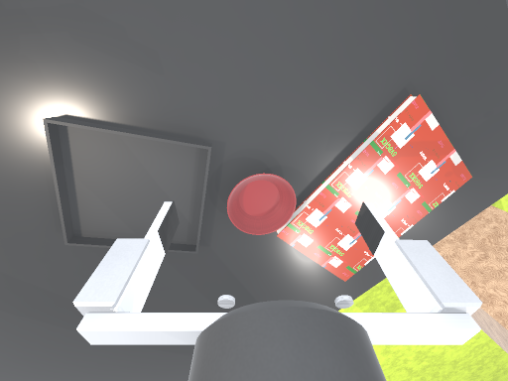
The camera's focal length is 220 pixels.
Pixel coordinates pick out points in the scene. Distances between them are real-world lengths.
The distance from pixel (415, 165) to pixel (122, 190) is 363 mm.
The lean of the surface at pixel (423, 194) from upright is 90°.
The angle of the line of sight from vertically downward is 26°.
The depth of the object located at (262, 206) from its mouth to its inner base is 19 mm.
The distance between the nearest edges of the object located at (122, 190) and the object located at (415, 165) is 102 mm.
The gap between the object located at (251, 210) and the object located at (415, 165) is 14 mm.
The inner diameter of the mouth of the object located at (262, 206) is 82 mm.
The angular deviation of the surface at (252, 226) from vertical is 37°.
